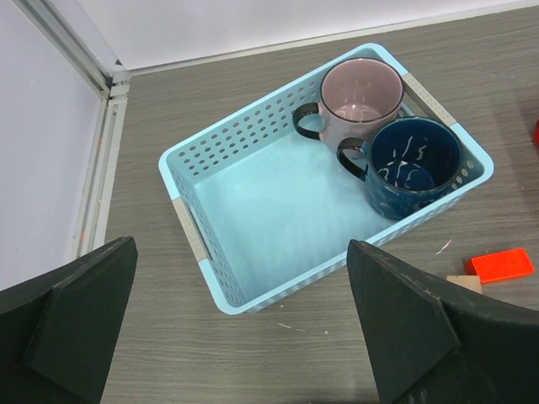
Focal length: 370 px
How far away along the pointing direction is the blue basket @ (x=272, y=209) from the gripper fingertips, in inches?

8.1 in

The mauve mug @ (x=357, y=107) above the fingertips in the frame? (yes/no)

Yes

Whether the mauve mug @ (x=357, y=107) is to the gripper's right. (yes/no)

Yes

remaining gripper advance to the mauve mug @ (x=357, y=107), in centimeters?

29.4 cm

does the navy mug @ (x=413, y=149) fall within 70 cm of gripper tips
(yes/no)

Yes

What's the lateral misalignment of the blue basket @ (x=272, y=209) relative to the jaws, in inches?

Right by 1.4 in

